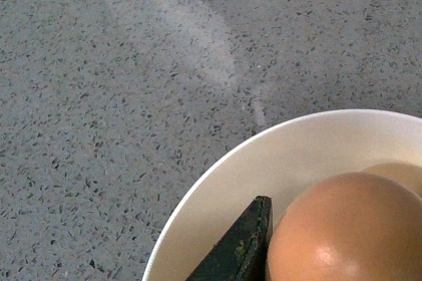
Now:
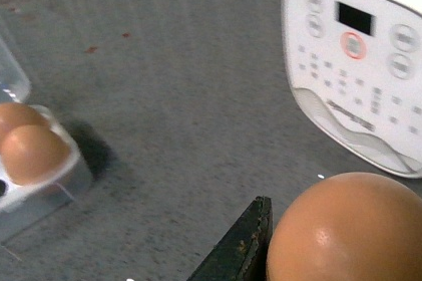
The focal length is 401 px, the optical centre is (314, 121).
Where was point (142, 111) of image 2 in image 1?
out of view
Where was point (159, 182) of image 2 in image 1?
out of view
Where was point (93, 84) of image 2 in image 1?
out of view
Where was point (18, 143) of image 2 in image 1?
out of view
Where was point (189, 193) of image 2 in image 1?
out of view
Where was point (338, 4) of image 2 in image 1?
out of view
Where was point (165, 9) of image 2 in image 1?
out of view
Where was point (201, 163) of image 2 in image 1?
out of view
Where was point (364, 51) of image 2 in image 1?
out of view
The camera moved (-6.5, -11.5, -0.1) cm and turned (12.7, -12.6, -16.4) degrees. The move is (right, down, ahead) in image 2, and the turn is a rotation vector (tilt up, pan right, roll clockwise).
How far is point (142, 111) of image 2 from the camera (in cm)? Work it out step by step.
Match in image 1: out of view, so can't triangulate
Estimated depth ≈ 39.6 cm
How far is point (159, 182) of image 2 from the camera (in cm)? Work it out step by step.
Match in image 1: out of view, so can't triangulate
Estimated depth ≈ 32.6 cm
